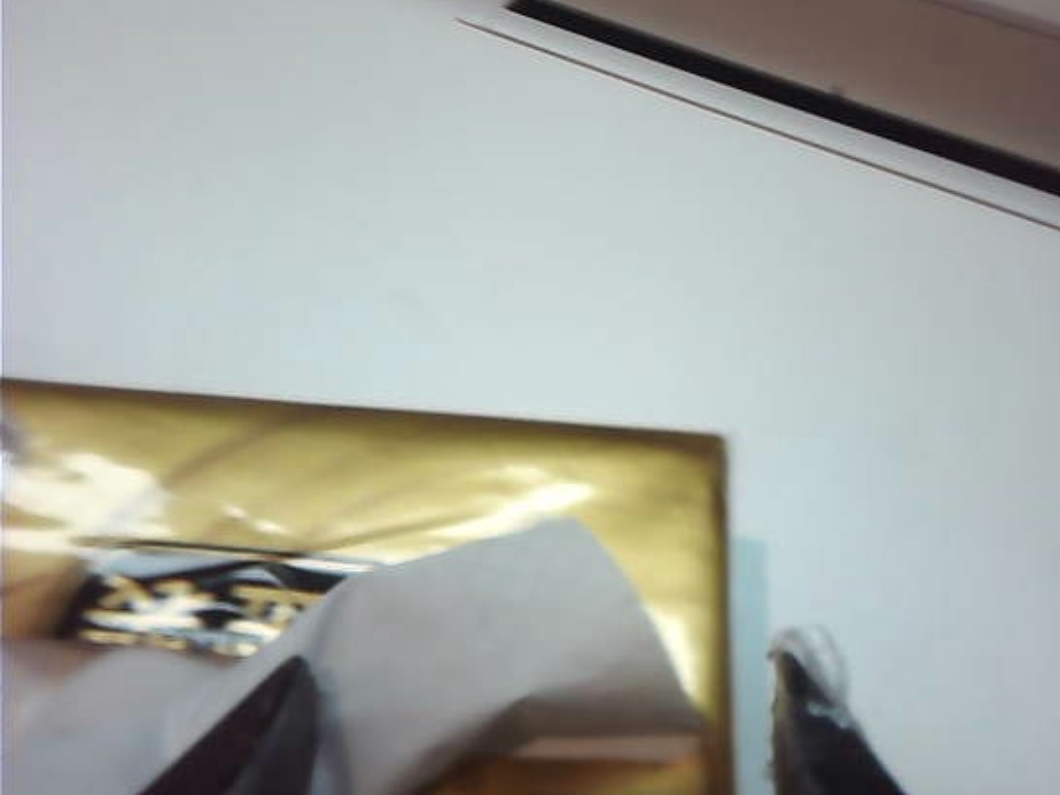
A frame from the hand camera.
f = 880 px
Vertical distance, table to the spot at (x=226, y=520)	0.06 metres.
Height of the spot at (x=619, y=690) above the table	0.07 metres.
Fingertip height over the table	0.08 metres.
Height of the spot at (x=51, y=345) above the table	0.00 metres.
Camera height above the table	0.18 metres.
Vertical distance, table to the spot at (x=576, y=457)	0.06 metres.
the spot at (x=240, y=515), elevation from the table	0.06 metres.
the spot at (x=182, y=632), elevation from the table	0.06 metres.
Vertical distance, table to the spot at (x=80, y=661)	0.06 metres.
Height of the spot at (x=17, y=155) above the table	0.00 metres.
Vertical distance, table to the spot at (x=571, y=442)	0.06 metres.
